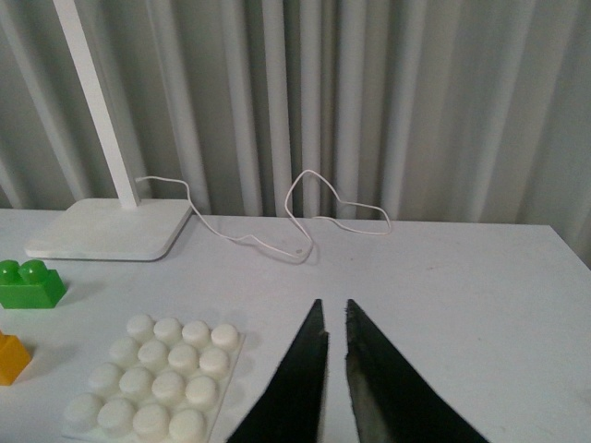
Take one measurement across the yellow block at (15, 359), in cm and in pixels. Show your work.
True span ≈ 4.2 cm
Edge pixels: (15, 336), (15, 378)
Span in the image = 378 − 336 = 42 px
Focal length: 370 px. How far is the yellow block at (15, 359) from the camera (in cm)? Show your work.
Depth = focal length × true span ÷ span in the image = 370 × 4.2 ÷ 42 = 37.0 cm
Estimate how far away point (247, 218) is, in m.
0.604
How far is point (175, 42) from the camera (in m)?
0.516
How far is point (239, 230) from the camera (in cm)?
57.2
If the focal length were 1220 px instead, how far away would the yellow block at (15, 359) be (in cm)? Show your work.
Depth = focal length × true span ÷ span in the image = 1220 × 4.2 ÷ 42 = 122.0 cm
